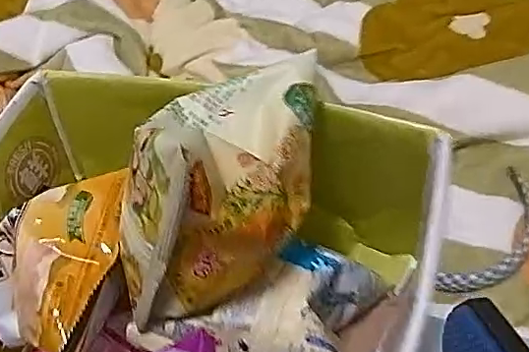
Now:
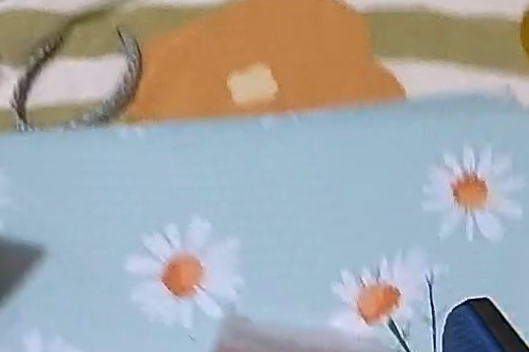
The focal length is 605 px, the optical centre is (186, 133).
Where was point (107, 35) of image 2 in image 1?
[495, 171]
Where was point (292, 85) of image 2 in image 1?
out of view
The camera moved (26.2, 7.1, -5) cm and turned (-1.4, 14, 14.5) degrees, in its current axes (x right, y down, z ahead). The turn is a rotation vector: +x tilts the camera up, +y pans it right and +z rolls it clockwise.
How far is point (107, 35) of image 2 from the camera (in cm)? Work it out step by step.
Match in image 1: (495, 171)
Lens distortion: too large to triangulate
Estimated depth ~ 66.6 cm
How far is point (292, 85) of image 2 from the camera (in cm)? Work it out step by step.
Match in image 1: out of view, so can't triangulate
Estimated depth ~ 56.1 cm
